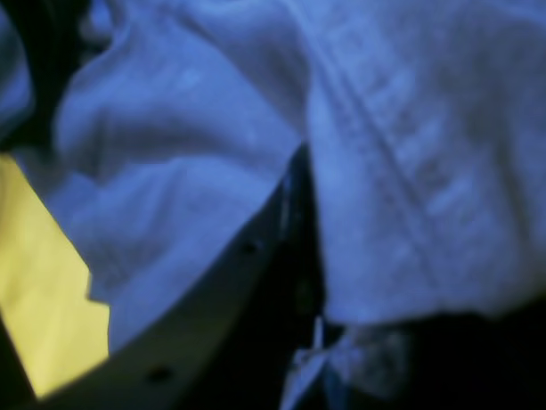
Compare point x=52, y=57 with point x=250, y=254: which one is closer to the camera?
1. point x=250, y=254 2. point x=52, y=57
1.

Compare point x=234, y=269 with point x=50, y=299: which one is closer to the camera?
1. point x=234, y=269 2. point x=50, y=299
1.

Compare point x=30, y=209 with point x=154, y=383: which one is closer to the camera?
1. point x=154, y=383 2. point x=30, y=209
1.

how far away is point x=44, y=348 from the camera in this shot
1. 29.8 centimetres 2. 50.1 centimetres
1.

